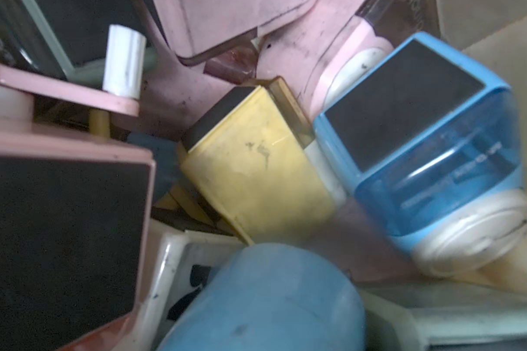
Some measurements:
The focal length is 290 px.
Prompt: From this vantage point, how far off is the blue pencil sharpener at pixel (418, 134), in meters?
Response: 0.097 meters.

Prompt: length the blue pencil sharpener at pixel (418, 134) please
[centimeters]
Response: 8.3 centimeters.

